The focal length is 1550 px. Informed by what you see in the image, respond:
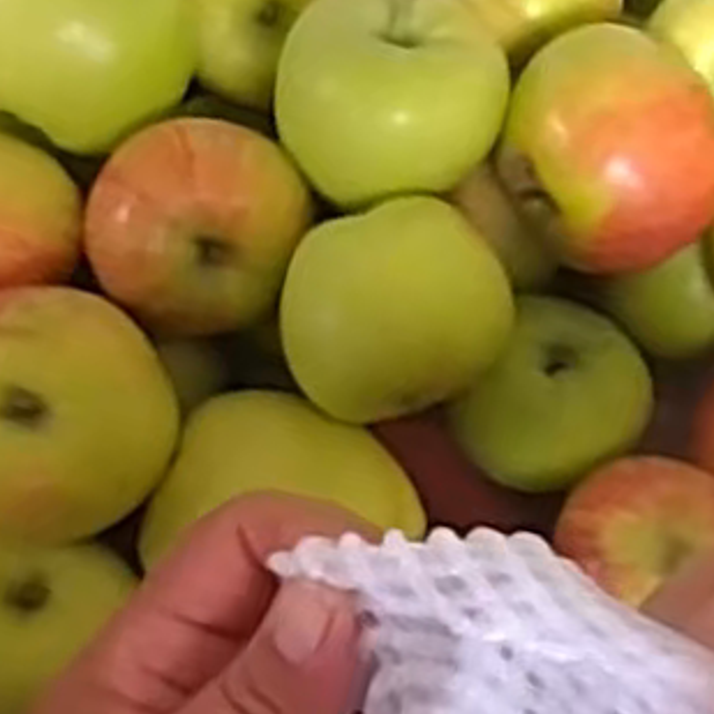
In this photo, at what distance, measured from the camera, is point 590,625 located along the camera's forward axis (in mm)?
259

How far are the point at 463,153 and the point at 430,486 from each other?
10.1 cm

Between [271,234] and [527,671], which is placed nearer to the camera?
[527,671]

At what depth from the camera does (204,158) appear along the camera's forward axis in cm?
42.0

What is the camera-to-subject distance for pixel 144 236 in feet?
1.39

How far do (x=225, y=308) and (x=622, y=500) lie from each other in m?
0.12

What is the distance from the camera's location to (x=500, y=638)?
257 mm

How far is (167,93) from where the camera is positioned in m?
0.45

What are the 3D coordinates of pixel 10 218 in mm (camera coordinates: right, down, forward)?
(-94, -37, 429)

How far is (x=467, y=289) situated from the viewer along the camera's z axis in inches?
16.21

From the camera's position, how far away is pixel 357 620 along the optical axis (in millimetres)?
277

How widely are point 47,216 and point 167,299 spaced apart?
41 millimetres

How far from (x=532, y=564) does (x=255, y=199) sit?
0.610ft

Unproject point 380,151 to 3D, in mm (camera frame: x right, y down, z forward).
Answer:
(6, -56, 423)

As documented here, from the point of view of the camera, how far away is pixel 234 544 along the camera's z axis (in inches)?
11.71

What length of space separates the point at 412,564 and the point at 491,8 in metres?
0.23

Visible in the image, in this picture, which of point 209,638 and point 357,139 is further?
point 357,139

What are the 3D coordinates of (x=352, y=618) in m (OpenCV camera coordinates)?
(-0.001, 0.047, 0.276)

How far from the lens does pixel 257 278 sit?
43.1cm

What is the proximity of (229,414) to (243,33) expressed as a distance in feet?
0.40

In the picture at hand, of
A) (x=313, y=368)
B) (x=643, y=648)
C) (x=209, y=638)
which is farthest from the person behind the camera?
(x=313, y=368)

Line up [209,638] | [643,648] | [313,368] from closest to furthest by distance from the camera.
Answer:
[643,648]
[209,638]
[313,368]
